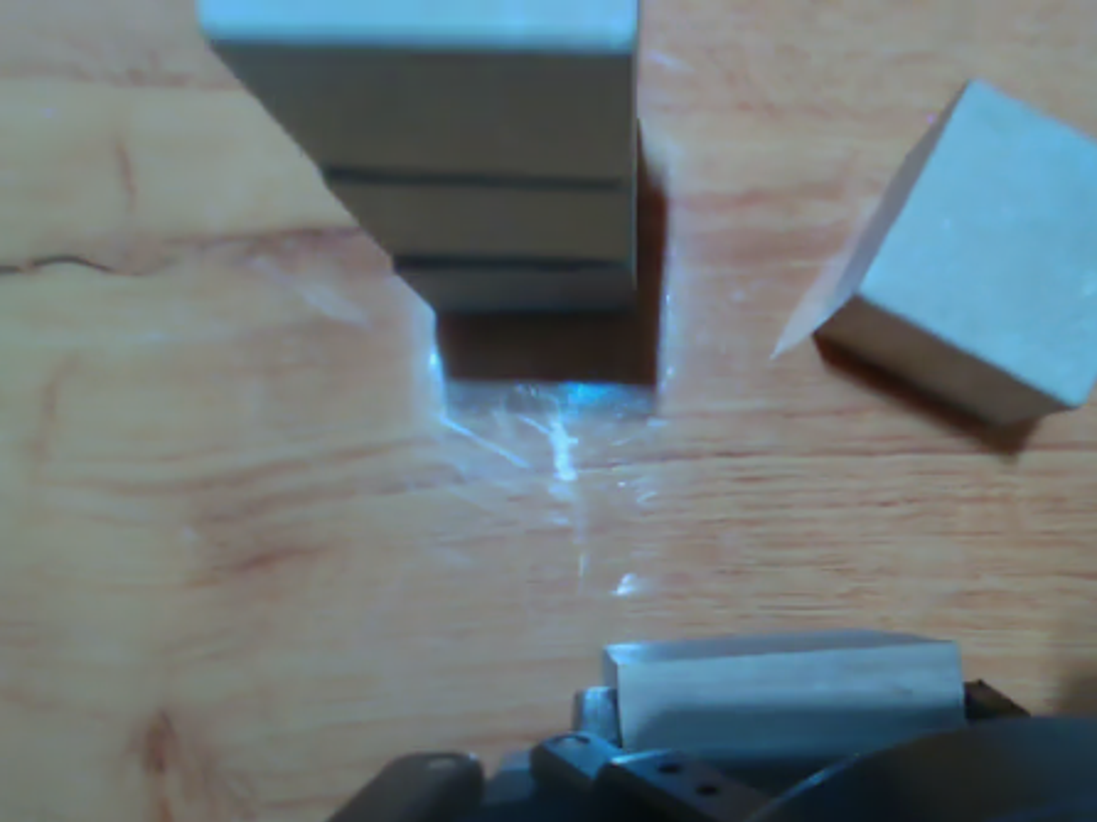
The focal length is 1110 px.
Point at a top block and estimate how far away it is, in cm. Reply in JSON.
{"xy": [461, 87], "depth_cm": 16.0}
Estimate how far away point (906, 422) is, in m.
0.32
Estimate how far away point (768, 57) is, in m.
0.33
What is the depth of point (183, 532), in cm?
32.5
